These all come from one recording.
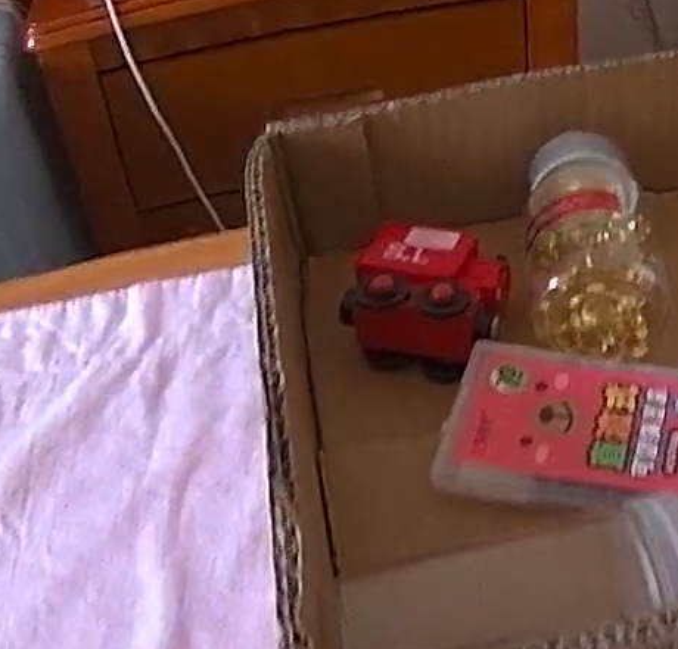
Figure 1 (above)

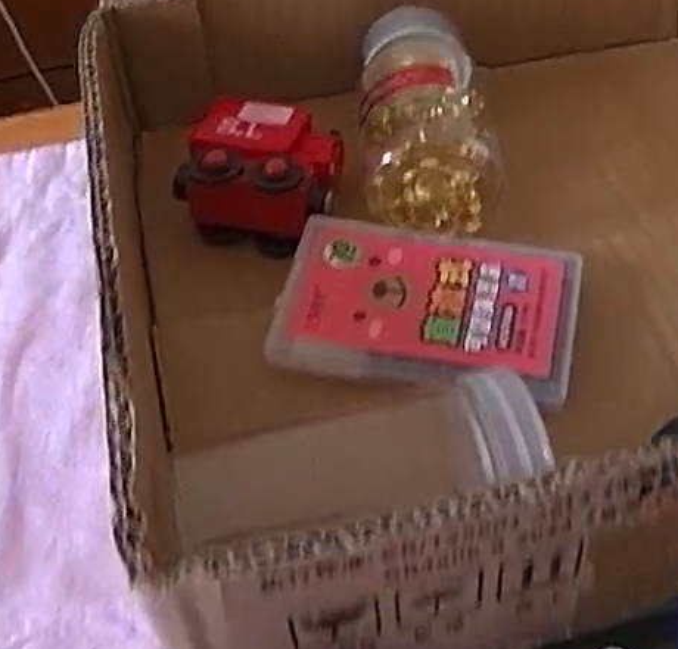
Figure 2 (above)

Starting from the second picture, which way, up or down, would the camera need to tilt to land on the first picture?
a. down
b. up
b
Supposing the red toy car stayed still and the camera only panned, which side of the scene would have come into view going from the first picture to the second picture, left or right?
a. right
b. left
a
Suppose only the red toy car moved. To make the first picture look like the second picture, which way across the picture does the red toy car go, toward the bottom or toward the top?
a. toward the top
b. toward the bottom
a
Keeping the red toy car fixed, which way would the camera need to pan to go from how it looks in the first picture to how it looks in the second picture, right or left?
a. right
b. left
a
